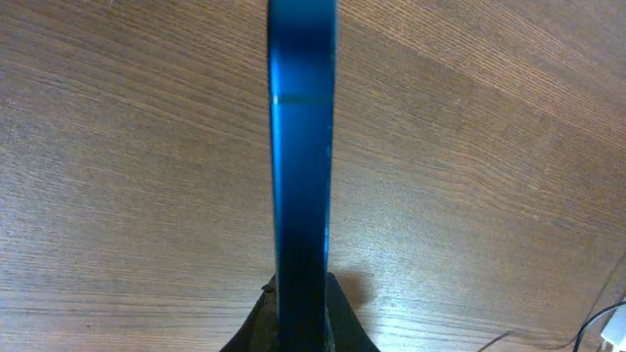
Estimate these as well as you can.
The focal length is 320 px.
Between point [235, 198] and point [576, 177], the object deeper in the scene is point [576, 177].
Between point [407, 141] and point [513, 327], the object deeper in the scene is point [513, 327].
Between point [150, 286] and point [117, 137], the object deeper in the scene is point [150, 286].
